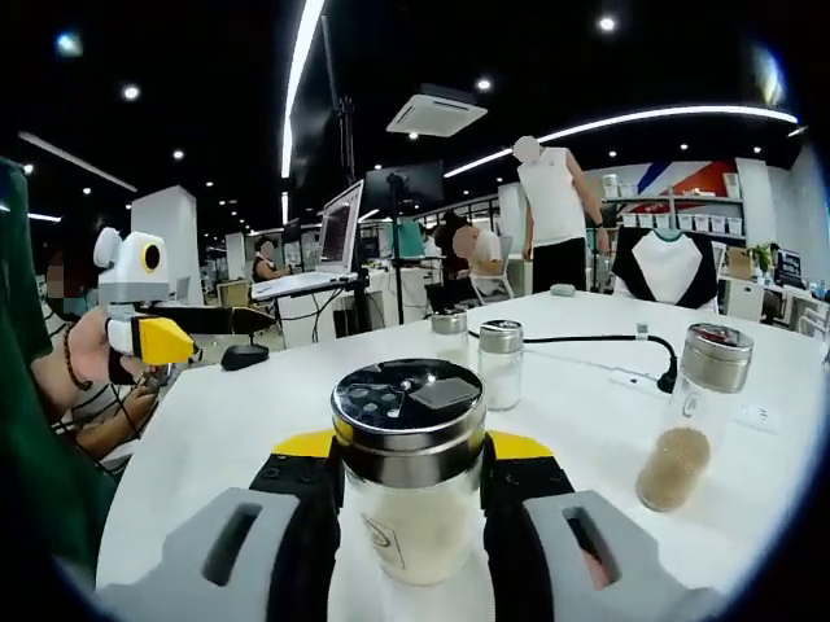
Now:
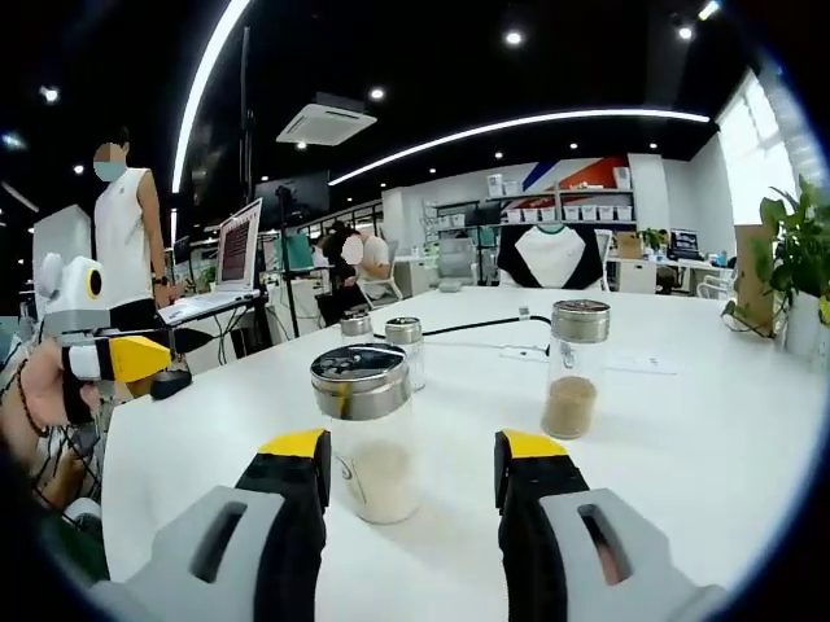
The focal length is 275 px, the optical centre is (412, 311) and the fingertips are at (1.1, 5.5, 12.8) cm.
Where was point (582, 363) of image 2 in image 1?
[704, 413]
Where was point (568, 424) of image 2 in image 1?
[667, 491]
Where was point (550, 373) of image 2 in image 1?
[665, 420]
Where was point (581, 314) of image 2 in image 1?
[721, 348]
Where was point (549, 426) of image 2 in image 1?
[644, 489]
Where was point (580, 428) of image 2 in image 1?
[678, 498]
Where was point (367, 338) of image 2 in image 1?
[459, 340]
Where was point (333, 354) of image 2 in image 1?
[368, 378]
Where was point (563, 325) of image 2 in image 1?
[696, 360]
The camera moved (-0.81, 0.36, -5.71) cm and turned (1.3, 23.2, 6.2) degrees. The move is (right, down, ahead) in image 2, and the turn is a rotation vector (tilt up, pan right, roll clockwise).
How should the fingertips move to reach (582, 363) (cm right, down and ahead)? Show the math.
Same point in image 1: (704, 413)
Lens distortion: too large to triangulate
Estimated depth ≈ 18.6 cm
Right of the camera ≈ 13.6 cm
Down from the camera ≈ 4.2 cm
From the fingertips = (right, down, depth) - fingertips = (13.6, 4.2, 18.6) - (1.1, 5.5, 12.8) = (12.5, -1.3, 5.8) cm
If I closed now, would that point be between the fingertips? no
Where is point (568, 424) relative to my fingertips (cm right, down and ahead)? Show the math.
Same point in image 1: (667, 491)
Lens distortion: too large to triangulate
Estimated depth ≈ 19.8 cm
Right of the camera ≈ 13.7 cm
Down from the camera ≈ 10.0 cm
From the fingertips = (right, down, depth) - fingertips = (13.7, 10.0, 19.8) - (1.1, 5.5, 12.8) = (12.6, 4.5, 7.0) cm
If I closed now, would that point be between the fingertips? no
